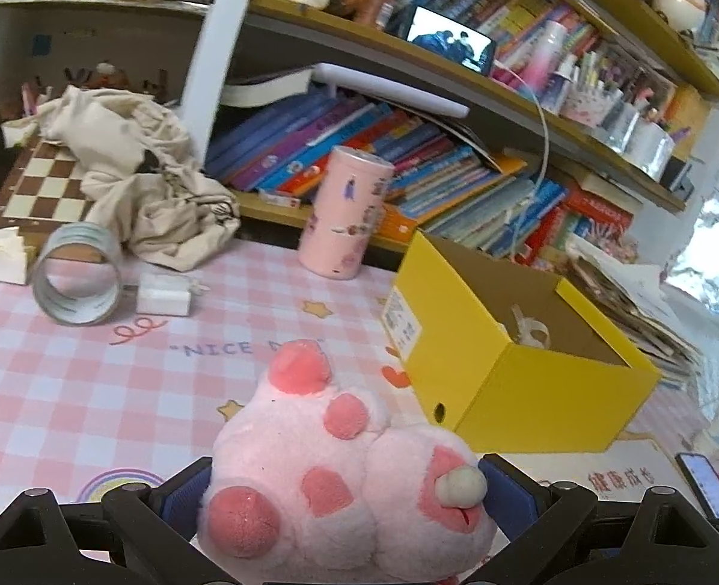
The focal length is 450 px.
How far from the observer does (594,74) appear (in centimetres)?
63.2

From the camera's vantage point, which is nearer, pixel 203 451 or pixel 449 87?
pixel 203 451

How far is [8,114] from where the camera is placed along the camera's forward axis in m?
0.550

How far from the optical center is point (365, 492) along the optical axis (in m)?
0.115

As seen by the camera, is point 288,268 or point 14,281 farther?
point 288,268

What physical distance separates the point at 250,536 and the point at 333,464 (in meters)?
0.033

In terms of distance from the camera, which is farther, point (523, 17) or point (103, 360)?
point (523, 17)

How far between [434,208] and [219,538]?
0.699 meters

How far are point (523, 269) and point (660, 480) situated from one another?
0.328m

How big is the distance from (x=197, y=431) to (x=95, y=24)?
31.28 inches

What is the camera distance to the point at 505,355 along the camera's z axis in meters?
0.319

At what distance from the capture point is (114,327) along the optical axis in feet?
1.177

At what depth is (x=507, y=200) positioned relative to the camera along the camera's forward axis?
77.7 cm

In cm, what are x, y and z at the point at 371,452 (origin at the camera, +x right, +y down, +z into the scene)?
(0.4, 4.6, 12.5)

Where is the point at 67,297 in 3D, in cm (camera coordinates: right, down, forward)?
(-27.4, -0.4, 35.8)

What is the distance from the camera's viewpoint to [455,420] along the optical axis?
0.353 m

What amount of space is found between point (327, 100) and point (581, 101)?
1.397 ft

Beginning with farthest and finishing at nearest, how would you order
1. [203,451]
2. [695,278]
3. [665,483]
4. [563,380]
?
[695,278]
[665,483]
[563,380]
[203,451]

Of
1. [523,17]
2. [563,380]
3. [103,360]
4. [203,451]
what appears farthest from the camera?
[523,17]

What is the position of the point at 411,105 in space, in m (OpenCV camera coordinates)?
(0.073, -0.267, 0.599)

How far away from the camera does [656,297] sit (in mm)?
823

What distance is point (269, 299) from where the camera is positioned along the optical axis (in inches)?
19.30

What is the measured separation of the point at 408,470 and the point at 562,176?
868 millimetres
